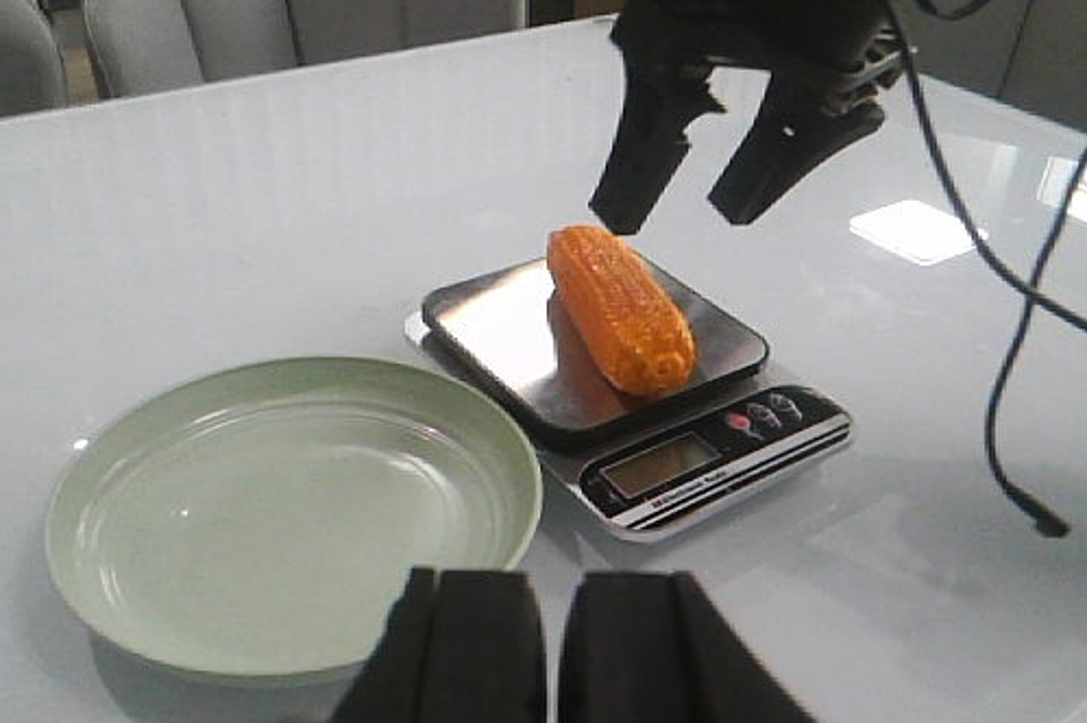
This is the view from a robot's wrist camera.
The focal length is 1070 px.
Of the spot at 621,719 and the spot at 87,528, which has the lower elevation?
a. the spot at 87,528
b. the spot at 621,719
a
